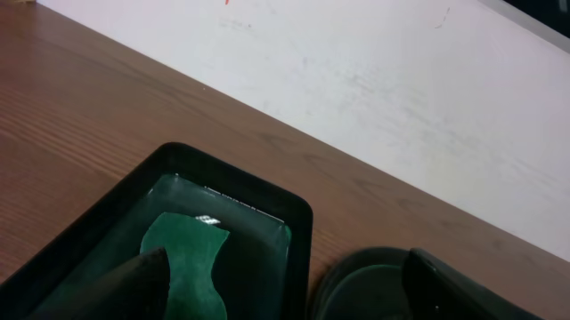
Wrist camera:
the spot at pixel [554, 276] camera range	61 cm
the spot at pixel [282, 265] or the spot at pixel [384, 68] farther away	the spot at pixel [384, 68]
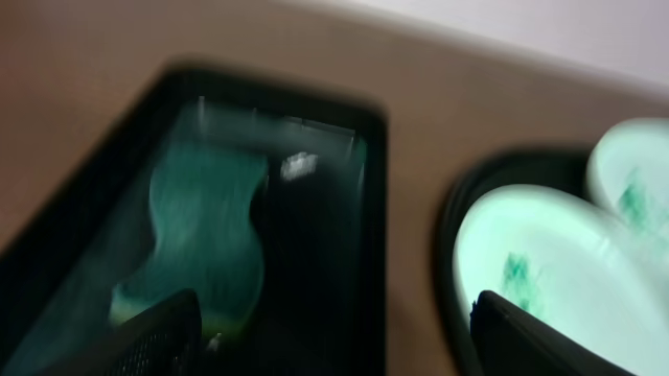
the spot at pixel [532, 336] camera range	7 cm
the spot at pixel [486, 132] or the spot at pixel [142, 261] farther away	the spot at pixel [486, 132]
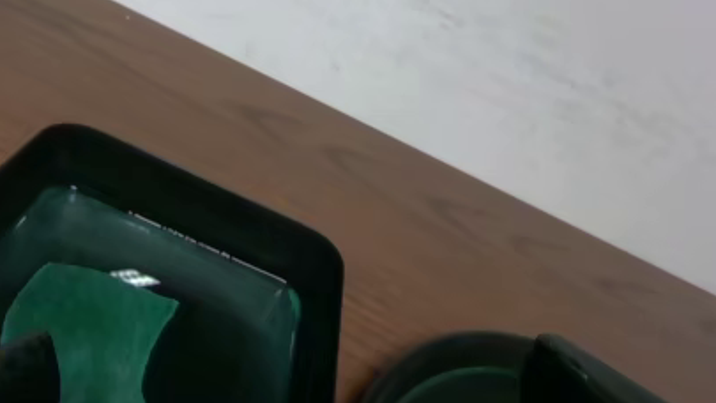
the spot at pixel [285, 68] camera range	60 cm
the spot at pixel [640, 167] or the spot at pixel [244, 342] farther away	the spot at pixel [640, 167]
